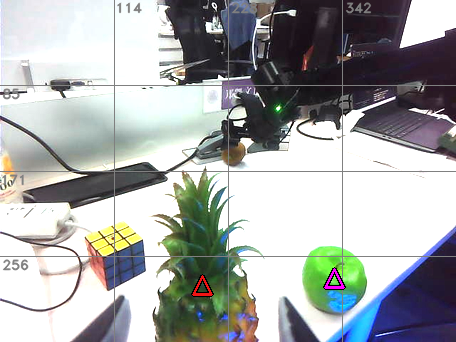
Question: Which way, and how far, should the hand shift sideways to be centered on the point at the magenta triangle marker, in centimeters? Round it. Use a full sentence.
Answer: The left/right gap between the gripper fingers and the point at the magenta triangle marker measures 13 centimetres to the right.

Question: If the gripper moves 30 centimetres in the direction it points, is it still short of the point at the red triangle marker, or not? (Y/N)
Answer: N

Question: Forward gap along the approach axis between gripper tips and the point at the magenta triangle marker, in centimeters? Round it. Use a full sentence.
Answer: To be level with the point at the magenta triangle marker, the gripper must still advance 22 centimetres.

